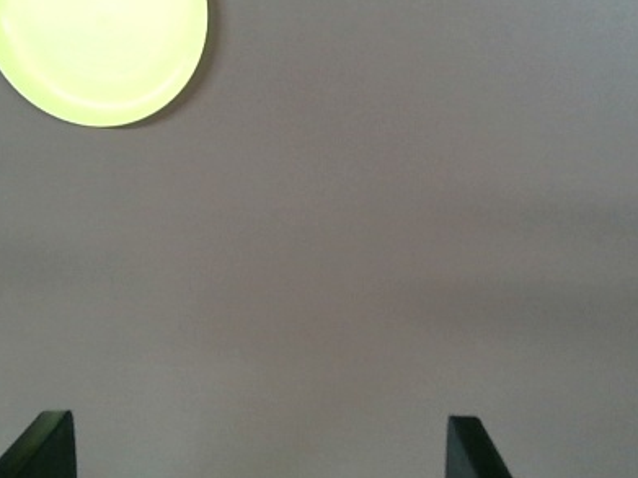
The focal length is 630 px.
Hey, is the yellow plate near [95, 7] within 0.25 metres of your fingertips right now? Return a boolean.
False

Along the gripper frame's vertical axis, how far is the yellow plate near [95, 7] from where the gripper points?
Up 0.177 metres

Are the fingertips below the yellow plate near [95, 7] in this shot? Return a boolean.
True

